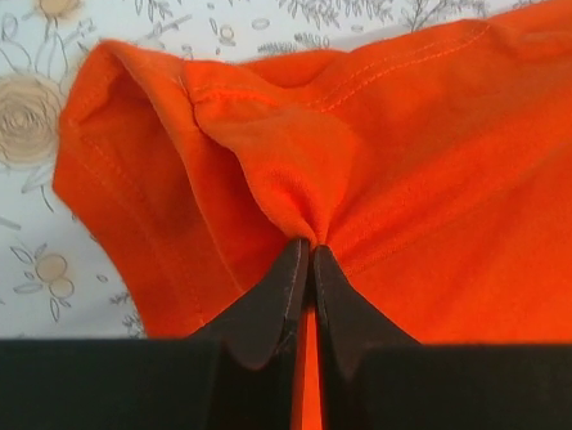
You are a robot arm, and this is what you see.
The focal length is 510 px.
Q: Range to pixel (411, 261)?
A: approx. 24.8 centimetres
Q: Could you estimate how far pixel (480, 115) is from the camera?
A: approx. 21.3 centimetres
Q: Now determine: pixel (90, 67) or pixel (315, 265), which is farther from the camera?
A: pixel (90, 67)
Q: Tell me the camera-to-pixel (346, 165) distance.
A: approx. 20.4 centimetres
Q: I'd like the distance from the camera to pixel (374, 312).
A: approx. 9.2 centimetres
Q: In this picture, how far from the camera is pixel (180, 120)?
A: approx. 19.5 centimetres
